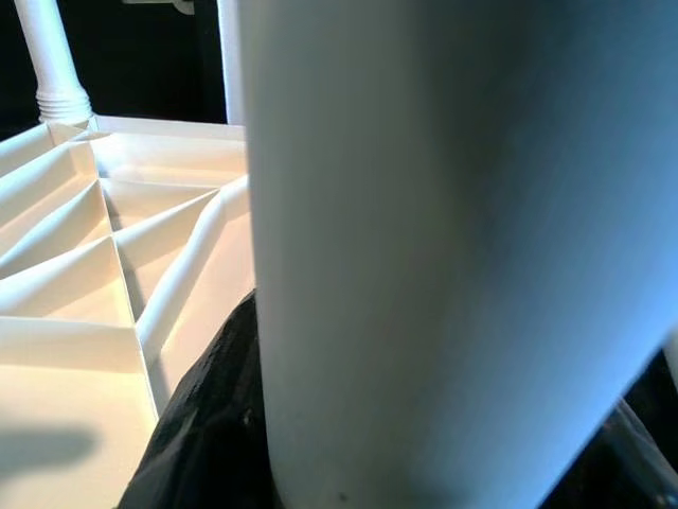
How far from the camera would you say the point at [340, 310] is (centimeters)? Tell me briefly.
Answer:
About 5.3 cm from the camera.
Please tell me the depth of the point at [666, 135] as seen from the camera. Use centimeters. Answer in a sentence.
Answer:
The camera is 4.0 cm from the point at [666, 135].
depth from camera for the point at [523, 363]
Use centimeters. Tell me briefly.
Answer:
5.2 cm from the camera.
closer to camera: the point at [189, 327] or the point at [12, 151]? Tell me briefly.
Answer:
The point at [189, 327], it seems.
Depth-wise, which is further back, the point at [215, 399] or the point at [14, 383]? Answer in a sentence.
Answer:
I'd go with the point at [14, 383].
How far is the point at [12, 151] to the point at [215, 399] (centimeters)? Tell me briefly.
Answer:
Close to 45.1 cm.
